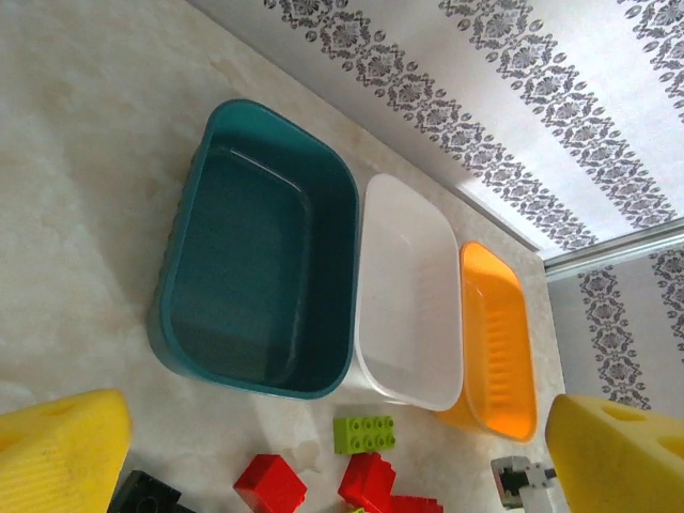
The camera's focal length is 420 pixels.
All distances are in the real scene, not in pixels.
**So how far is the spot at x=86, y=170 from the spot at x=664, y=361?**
About 90.8 centimetres.

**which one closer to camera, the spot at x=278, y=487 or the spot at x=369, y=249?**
The spot at x=278, y=487.

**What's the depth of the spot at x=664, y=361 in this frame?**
About 73.1 centimetres.

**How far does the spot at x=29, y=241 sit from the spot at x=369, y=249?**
About 33.8 centimetres.

